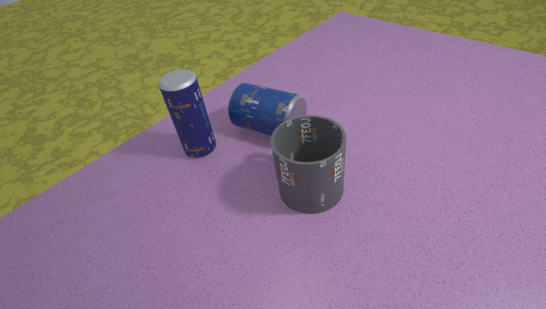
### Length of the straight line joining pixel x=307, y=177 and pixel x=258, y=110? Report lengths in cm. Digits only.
17

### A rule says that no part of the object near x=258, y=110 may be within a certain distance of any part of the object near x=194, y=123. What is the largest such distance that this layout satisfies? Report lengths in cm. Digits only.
3

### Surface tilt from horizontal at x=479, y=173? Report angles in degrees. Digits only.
0

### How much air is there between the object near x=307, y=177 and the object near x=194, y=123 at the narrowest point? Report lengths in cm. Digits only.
12

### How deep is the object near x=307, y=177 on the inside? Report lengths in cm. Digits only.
9

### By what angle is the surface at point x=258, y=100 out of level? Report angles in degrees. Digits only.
28

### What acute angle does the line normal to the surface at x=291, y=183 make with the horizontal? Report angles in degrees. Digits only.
1

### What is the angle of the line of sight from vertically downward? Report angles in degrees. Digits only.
47

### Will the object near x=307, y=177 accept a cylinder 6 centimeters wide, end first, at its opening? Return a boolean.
true

